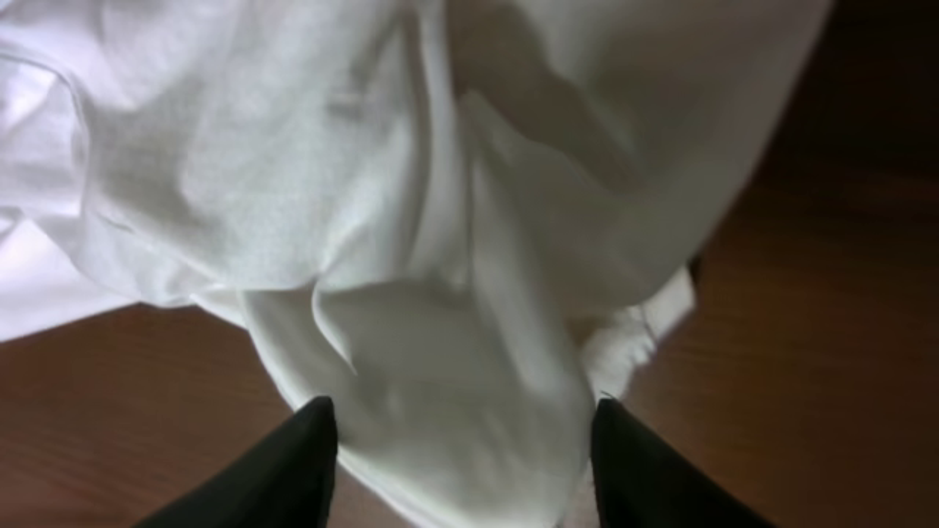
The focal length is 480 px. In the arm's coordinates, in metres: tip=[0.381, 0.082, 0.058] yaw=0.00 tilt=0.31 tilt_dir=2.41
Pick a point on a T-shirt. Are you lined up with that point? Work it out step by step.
T-shirt: at (440, 263)
Where the gripper would land: (505, 339)
Error right in the picture: about -0.021 m
Error up in the picture: about 0.022 m
Picture right, in the arm's axes = (cos(yaw), sin(yaw)) = (cos(0.00), sin(0.00)) = (1.000, 0.000)
Picture up, in the arm's axes = (-sin(yaw), cos(yaw)) = (0.000, 1.000)
Move = error right * picture right + error up * picture up = -0.021 * (1.000, 0.000) + 0.022 * (0.000, 1.000) = (-0.021, 0.022) m
Target = tip + move = (0.381, 0.082) + (-0.021, 0.022) = (0.360, 0.104) m
Distance to move = sqrt((-0.021)^2 + 0.022^2) = 0.030 m
Lined up (within 0.02 m)? 0.030 >= 0.02, so no
